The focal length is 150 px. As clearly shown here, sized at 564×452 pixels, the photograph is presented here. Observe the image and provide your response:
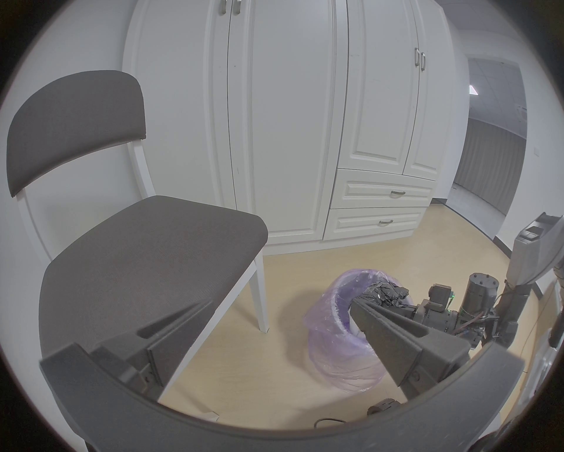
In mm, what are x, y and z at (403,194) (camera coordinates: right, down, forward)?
(670, -176, 690)

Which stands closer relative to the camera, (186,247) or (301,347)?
(186,247)

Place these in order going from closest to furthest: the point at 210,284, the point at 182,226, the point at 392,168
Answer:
the point at 210,284 → the point at 182,226 → the point at 392,168

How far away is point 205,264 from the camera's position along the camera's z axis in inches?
6.14

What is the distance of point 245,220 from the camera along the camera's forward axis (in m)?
0.232

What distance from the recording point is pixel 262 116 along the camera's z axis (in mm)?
421

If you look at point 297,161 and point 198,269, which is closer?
point 198,269

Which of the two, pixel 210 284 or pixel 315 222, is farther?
pixel 315 222

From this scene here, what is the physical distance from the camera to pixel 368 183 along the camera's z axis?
24.37 inches

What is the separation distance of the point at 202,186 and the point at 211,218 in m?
0.359

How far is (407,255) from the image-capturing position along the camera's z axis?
78.0 centimetres

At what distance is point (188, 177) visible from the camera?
48.4 centimetres

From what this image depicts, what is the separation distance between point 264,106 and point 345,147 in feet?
1.076

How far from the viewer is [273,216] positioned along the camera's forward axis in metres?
0.645

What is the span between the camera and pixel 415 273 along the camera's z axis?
658mm

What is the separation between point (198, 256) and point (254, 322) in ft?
1.474

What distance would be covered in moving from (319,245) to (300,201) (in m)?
0.299

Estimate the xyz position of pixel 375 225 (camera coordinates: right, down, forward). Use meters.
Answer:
(0.535, -0.006, 0.786)

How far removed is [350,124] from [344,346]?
673 mm

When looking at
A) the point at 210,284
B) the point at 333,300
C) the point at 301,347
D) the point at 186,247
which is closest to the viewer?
the point at 210,284

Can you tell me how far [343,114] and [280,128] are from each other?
242 millimetres

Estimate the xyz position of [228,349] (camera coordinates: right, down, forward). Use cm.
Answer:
(-17.5, 40.2, 40.0)

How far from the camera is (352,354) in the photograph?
0.229 meters
